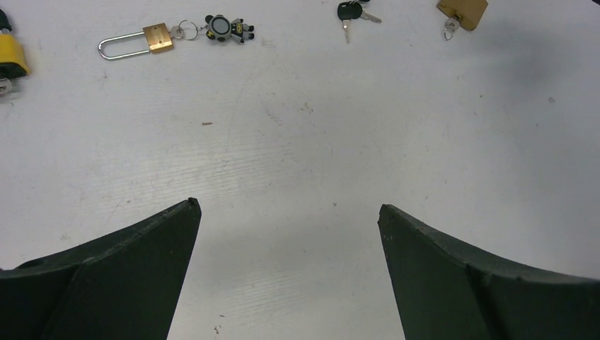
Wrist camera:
Question: Find the distance between pixel x=472, y=117 and the long-shackle brass padlock @ x=141, y=42. Reply in plain English.
Answer: The distance is about 45.6 cm.

Question: Tell me: pixel x=361, y=95 or the long-shackle brass padlock @ x=141, y=42, which is nearer the camera? Reply in plain English.
Answer: I'd say the long-shackle brass padlock @ x=141, y=42.

Question: Guess how far pixel x=247, y=312 is from the lens. Reply in plain English.
Answer: Roughly 35.5 cm from the viewpoint.

Question: Who's farther from the camera here, the toy keychain @ x=228, y=28 or pixel x=472, y=117? Reply in plain English.
Answer: Pixel x=472, y=117 is further.

Question: Check whether pixel x=104, y=123 lies at a greater depth than pixel x=148, y=307.
Answer: Yes.

Question: Estimate depth: pixel x=104, y=56. Reply in plain English.
Answer: Roughly 34.7 cm from the viewpoint.

Question: If I'm looking through this camera, how far away is pixel x=64, y=31? Reply in plain English.
Answer: Pixel x=64, y=31 sits about 34.3 cm away.

